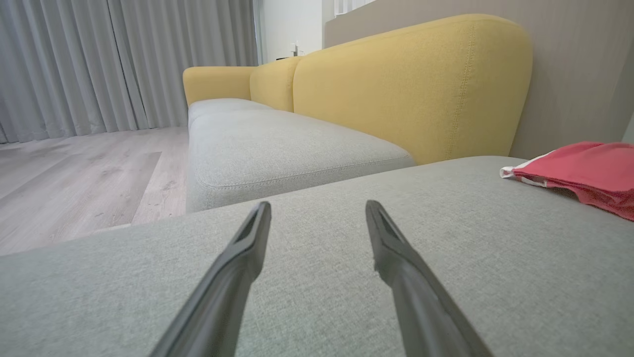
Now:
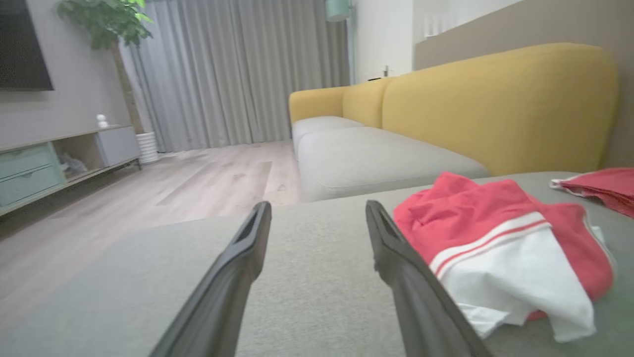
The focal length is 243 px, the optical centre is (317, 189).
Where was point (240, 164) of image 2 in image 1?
[116, 156]
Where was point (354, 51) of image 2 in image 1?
[261, 29]
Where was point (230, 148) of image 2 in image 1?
[105, 136]
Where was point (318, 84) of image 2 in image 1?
[221, 63]
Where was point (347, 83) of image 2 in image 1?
[255, 64]
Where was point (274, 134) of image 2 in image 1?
[167, 118]
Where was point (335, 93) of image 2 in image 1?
[240, 73]
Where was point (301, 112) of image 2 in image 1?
[199, 92]
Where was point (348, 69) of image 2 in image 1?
[256, 50]
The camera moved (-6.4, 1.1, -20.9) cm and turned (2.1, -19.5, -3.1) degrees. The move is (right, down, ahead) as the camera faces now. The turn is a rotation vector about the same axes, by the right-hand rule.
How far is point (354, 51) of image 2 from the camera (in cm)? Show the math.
In image 1: (261, 29)
Lens distortion: small
With the camera's turn undone = (261, 29) rotated by (-2.1, 19.5, 3.1) degrees = (353, 43)
Shift in y = 43 - 51 = -8 px, too small to triangulate
Estimated depth ≈ 315.6 cm
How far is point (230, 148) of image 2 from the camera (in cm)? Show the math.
In image 1: (105, 136)
Lens distortion: too large to triangulate
Estimated depth ≈ 334.3 cm
